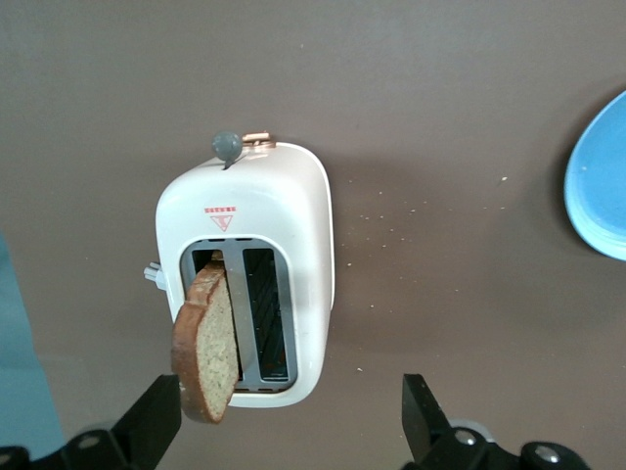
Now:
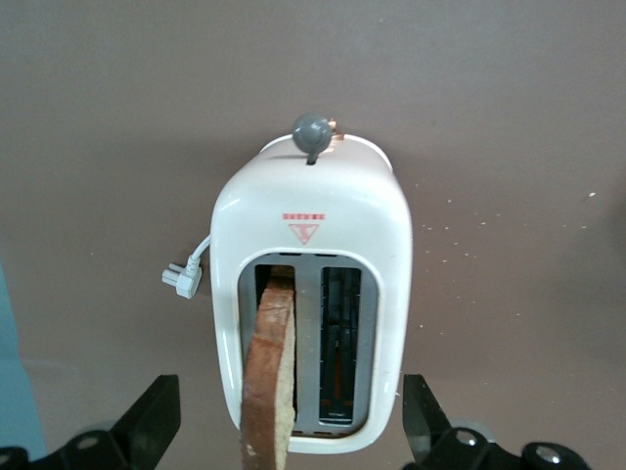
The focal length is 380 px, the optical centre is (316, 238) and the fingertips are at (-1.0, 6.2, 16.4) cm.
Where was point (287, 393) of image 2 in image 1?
[223, 351]
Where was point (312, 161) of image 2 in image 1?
[227, 166]
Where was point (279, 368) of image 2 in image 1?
[200, 324]
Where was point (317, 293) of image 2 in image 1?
[242, 270]
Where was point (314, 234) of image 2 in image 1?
[230, 223]
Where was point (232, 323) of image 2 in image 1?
[179, 299]
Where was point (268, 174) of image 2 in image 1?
[192, 179]
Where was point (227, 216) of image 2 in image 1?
[163, 213]
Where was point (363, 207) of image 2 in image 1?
[263, 199]
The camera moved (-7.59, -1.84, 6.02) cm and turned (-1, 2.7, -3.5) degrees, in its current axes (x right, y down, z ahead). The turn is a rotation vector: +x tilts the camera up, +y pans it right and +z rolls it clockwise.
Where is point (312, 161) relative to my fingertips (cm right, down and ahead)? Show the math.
Same point in image 1: (227, 166)
Lens distortion: small
Without the rotation = (227, 166) rotated by (1, -2.7, 3.5) degrees = (212, 152)
Disparity in x = 212 - 312 = -100 px
Pixels from centre = 212 - 316 = -104 px
Depth = (focal length × move right - pixels from centre × move ahead) / disparity = (380 × (-7.59) - (-104) × 6.02) / (-100) = (-2884.2 - (-626.08)) / (-100) = -2258.12 / (-100) = 22.6 cm
Right of the camera = (x - centre x) × depth / focal length = (312 - 316) × 22.6 / 380 = -0.2 cm
Down from the camera = (y - centre y) × depth / focal length = (161 - 238) × 22.6 / 380 = -4.6 cm
From the fingertips = (right, down, depth) - fingertips = (-0.2, -4.6, 22.6) - (-1.0, 6.2, 16.4) = (0.8, -10.8, 6.2) cm
If I closed now, would that point be between the fingertips? no
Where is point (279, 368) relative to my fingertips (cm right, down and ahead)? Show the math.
Same point in image 1: (200, 324)
Lens distortion: small
Without the rotation = (200, 324) rotated by (1, -2.7, 3.5) degrees = (176, 311)
Disparity in x = 176 - 279 = -103 px
Pixels from centre = 176 - 316 = -140 px
Depth = (focal length × move right - pixels from centre × move ahead) / disparity = (380 × (-7.59) - (-140) × 6.02) / (-103) = (-2884.2 - (-842.8)) / (-103) = -2041.4 / (-103) = 19.8 cm
Right of the camera = (x - centre x) × depth / focal length = (279 - 316) × 19.8 / 380 = -1.9 cm
Down from the camera = (y - centre y) × depth / focal length = (368 - 238) × 19.8 / 380 = 6.8 cm
From the fingertips = (right, down, depth) - fingertips = (-1.9, 6.8, 19.8) - (-1.0, 6.2, 16.4) = (-0.9, 0.6, 3.4) cm
If I closed now, would that point be between the fingertips? no
